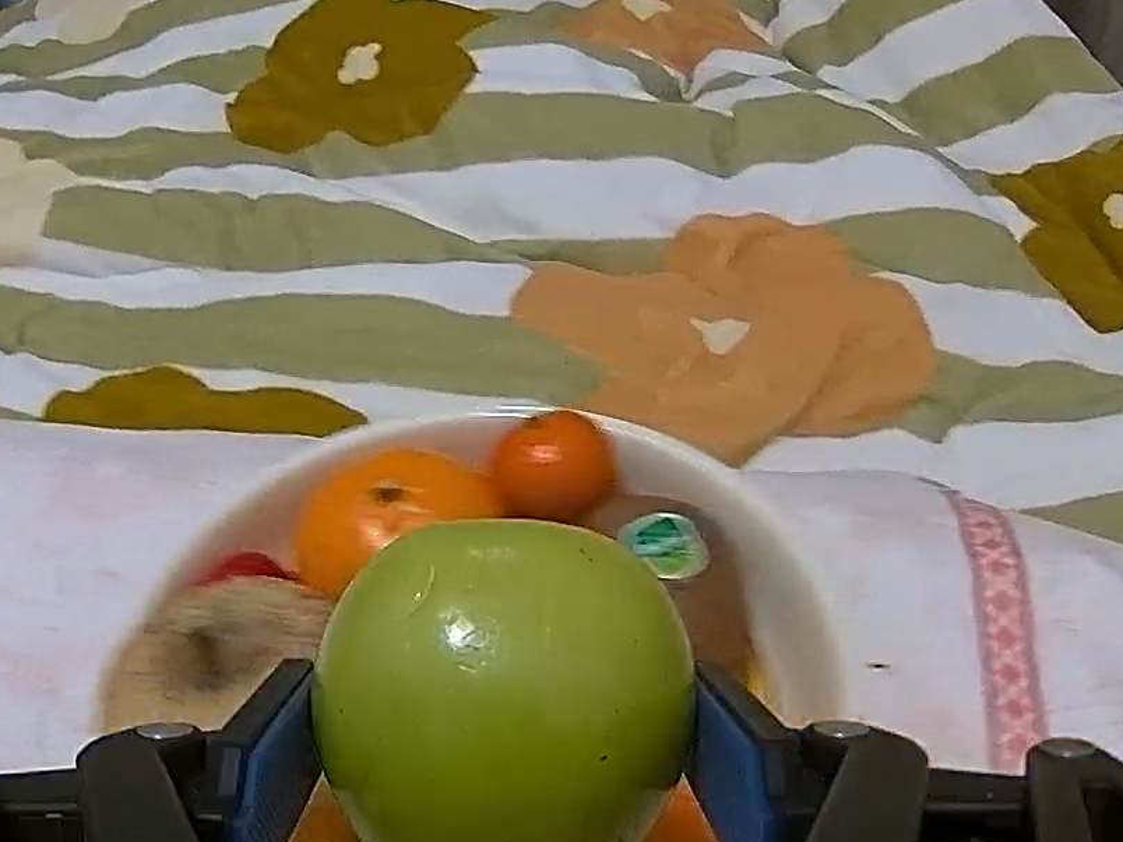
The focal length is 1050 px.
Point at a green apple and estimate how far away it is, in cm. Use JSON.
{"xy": [506, 675], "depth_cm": 11.5}
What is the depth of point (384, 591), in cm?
12.6
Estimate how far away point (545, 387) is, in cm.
65.5
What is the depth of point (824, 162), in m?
0.757
